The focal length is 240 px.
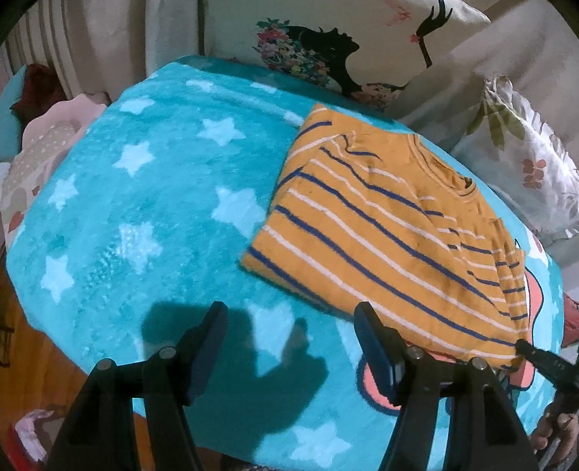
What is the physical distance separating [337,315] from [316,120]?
216mm

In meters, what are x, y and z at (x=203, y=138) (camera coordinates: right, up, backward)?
(-0.103, 0.116, -0.252)

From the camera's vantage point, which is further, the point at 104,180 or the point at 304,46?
the point at 304,46

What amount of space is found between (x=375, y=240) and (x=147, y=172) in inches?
9.67

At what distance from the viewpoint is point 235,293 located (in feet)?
0.62

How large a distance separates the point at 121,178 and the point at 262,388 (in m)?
0.26

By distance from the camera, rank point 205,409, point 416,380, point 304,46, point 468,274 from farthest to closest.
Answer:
point 304,46, point 468,274, point 205,409, point 416,380

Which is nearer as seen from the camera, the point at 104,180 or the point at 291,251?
the point at 291,251

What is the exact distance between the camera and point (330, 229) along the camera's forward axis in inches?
7.57

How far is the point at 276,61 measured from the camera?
0.30 metres

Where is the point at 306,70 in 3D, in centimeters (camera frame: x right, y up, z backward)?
(2.5, 25.6, -29.9)

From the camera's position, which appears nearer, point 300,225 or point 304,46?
point 300,225

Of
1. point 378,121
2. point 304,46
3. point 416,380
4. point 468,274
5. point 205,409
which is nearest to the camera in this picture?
point 416,380

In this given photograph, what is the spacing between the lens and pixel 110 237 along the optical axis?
18.5cm

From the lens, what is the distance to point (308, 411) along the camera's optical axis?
0.516ft

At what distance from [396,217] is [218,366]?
0.20m

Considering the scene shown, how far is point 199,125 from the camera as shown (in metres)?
0.26

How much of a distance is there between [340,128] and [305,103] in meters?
0.10

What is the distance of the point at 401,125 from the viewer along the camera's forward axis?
35.3 centimetres

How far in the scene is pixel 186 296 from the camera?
0.593 feet

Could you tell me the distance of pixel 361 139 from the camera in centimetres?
26.4

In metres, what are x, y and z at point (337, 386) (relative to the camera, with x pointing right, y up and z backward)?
(0.042, -0.130, -0.170)

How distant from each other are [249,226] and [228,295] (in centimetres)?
6.7
